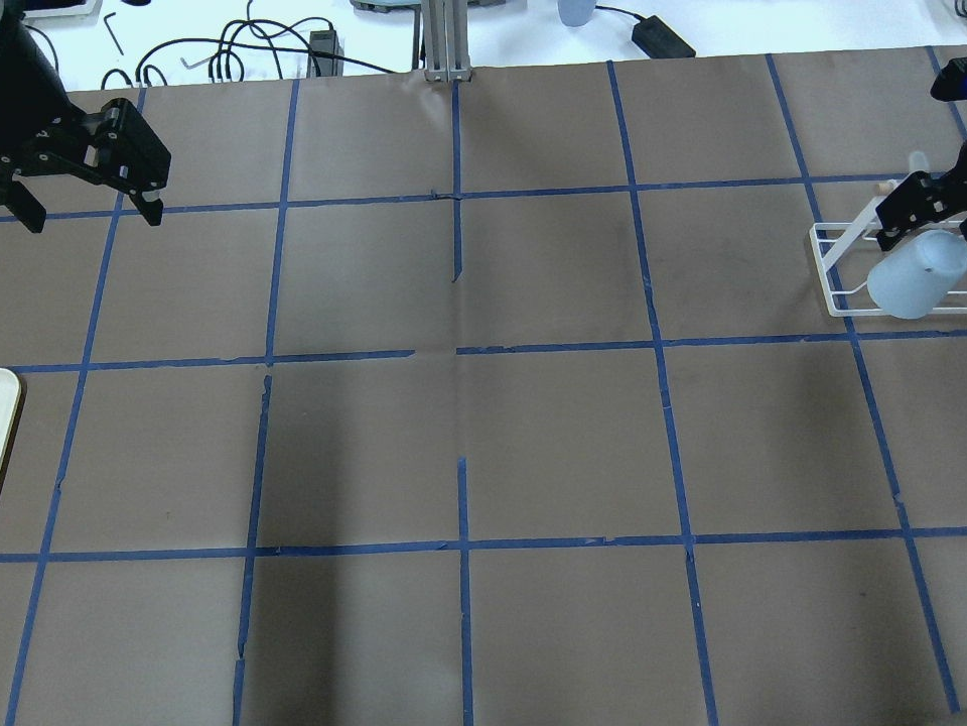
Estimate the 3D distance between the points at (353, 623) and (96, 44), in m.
1.117
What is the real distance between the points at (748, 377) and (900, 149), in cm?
42.5
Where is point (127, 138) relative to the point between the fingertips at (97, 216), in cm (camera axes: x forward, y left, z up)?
-9.0, -6.3, 3.0
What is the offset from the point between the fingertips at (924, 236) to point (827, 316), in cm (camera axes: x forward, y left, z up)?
14.1, 2.4, -7.3
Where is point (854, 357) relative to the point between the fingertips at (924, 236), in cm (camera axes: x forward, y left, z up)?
12.6, -0.1, -12.5
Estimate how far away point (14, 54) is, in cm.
38.8
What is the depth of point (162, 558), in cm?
79.7
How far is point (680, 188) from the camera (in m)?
0.963
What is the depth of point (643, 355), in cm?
86.7
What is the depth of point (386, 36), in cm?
122.4
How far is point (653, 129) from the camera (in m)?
1.006
